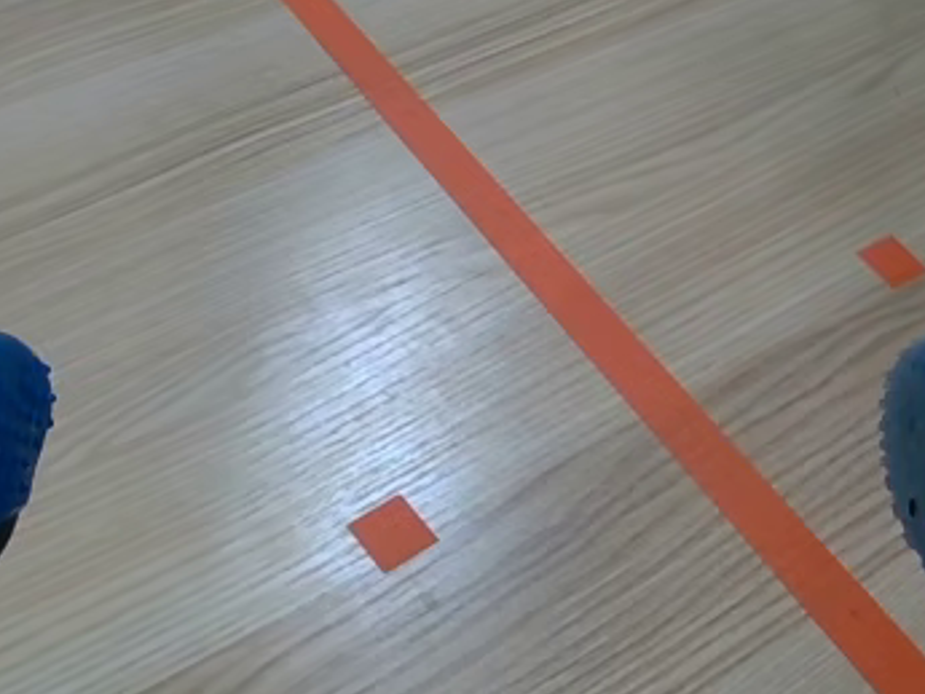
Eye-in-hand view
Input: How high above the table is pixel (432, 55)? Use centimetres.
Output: 0.0 cm.
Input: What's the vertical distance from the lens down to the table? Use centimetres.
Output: 30.1 cm.
